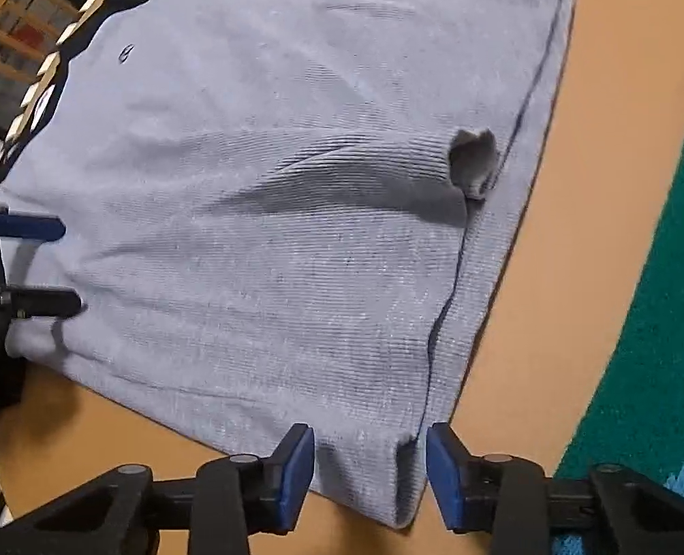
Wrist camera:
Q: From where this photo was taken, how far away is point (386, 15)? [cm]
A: Point (386, 15) sits about 24.4 centimeters away.
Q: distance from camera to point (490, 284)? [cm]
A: I'd estimate 17.5 centimeters.
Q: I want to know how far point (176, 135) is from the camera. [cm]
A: The camera is 28.8 centimeters from point (176, 135).
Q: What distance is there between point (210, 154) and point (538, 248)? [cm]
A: 18.2 centimeters or so.
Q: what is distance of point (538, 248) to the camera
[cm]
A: It's about 17.6 centimeters away.
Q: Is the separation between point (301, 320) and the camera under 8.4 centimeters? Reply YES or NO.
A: NO
